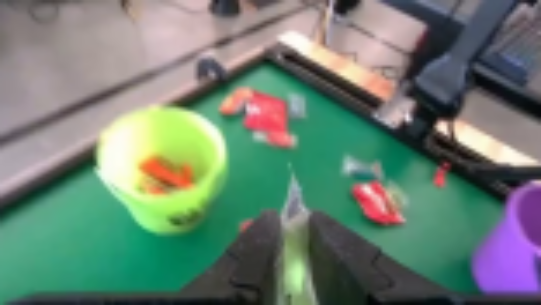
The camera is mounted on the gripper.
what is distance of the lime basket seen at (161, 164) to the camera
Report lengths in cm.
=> approx. 46.3 cm
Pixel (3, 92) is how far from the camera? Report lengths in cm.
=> approx. 173.1 cm
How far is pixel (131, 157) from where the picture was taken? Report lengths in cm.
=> approx. 43.7 cm
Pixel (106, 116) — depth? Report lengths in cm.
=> approx. 173.2 cm
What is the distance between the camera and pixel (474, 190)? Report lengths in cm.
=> approx. 60.2 cm
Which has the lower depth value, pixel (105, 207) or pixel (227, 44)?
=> pixel (105, 207)
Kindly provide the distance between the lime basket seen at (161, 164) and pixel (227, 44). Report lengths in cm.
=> approx. 211.6 cm
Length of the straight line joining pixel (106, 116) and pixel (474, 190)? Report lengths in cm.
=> approx. 170.6 cm
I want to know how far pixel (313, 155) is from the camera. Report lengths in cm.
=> approx. 59.3 cm
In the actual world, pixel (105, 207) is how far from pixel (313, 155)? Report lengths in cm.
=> approx. 34.8 cm
